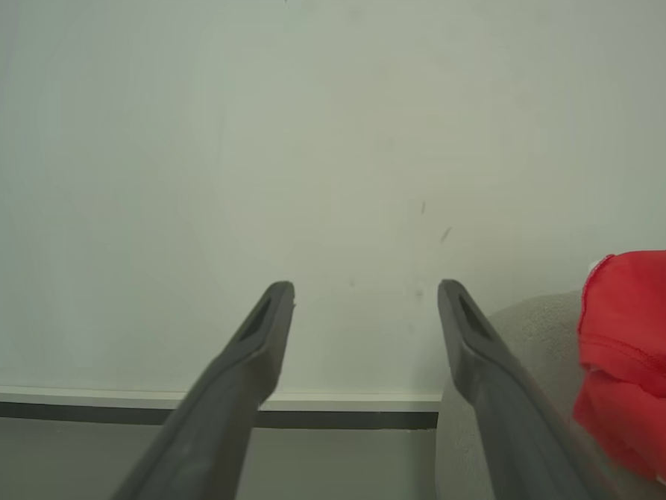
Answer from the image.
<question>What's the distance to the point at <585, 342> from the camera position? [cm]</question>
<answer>Approximately 16.6 cm.</answer>
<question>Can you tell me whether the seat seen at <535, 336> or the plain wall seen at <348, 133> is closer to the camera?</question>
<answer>The seat sits closer.</answer>
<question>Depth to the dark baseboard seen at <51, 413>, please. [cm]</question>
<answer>Roughly 61.4 cm from the viewpoint.</answer>
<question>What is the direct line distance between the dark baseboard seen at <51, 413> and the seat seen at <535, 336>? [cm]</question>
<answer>Somewhere around 73.3 cm.</answer>
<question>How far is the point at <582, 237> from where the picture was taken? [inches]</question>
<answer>That's 16.0 in.</answer>
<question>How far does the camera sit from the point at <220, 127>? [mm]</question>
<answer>Looks like 424 mm.</answer>
